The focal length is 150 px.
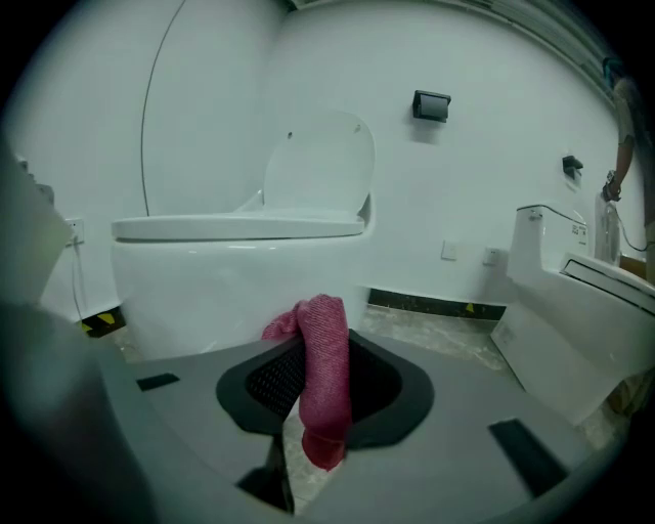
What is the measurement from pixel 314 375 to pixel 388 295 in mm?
754

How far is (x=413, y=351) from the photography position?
6.9cm

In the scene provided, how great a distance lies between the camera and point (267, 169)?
0.480 meters

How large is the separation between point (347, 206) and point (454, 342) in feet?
2.259

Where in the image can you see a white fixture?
(573, 306)

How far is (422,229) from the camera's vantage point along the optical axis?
66.1 cm

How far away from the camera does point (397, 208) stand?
67.7 cm

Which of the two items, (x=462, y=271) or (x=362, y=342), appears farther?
(x=462, y=271)

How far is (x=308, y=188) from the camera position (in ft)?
1.470

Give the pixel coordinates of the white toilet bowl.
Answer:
[225, 276]

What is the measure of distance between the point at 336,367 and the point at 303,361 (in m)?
0.024

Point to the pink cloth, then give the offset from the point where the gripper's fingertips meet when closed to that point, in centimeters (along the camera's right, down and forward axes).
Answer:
(323, 375), offset (0.4, 2.3, -1.7)

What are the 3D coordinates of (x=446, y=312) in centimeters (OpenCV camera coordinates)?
(62.9, 28.0, 68.3)

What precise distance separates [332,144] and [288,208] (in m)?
0.250

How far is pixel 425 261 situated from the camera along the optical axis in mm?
682

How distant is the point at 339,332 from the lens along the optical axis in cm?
9.3

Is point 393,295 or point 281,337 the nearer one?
point 281,337

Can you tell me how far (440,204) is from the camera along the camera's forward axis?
1.999ft

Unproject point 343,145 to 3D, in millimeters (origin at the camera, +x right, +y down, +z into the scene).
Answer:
(47, -354, 417)

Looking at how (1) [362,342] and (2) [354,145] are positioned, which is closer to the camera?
(1) [362,342]
